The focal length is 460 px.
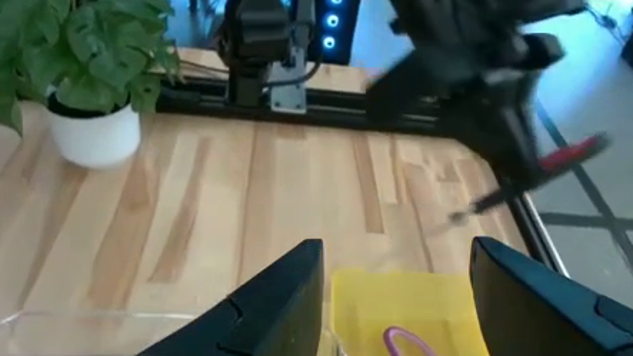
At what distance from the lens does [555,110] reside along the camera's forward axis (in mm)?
2578

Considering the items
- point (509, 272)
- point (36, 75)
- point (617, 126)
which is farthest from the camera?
point (617, 126)

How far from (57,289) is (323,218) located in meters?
0.279

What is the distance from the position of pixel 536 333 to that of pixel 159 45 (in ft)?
1.556

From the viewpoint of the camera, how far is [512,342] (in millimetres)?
81

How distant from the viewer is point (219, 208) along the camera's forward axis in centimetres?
55.8

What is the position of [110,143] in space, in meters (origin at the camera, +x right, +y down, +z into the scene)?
(-0.232, -0.039, 0.555)

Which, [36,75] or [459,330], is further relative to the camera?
[459,330]

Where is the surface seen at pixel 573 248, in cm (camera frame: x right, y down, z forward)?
(103.8, 28.2, 177.7)

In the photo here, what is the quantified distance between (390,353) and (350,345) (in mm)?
39

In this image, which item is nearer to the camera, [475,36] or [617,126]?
[475,36]

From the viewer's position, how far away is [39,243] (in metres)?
0.496

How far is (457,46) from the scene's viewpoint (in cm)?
27.9

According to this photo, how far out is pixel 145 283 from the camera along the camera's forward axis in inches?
18.72

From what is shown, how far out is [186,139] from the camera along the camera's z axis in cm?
64.2

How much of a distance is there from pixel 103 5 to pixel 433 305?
1.388ft

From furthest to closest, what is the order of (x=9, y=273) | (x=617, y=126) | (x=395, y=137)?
(x=617, y=126) > (x=395, y=137) > (x=9, y=273)

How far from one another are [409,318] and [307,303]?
415 mm

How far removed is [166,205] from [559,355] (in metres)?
0.529

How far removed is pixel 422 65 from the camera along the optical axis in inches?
9.39

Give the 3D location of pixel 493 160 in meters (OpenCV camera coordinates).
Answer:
(0.119, -0.012, 0.303)

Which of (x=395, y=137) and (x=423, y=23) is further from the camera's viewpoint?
(x=395, y=137)

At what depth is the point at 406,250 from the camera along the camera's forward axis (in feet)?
1.784
